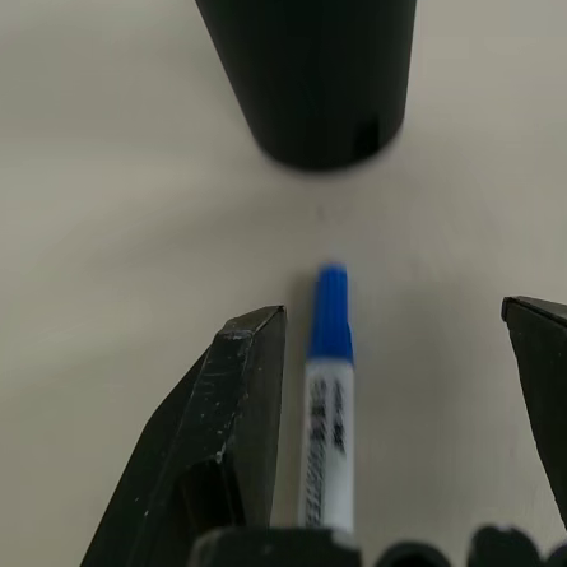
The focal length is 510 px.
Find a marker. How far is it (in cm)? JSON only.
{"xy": [326, 401], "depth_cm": 11.3}
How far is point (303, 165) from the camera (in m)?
0.155
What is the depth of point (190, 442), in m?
0.062
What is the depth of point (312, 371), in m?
0.117
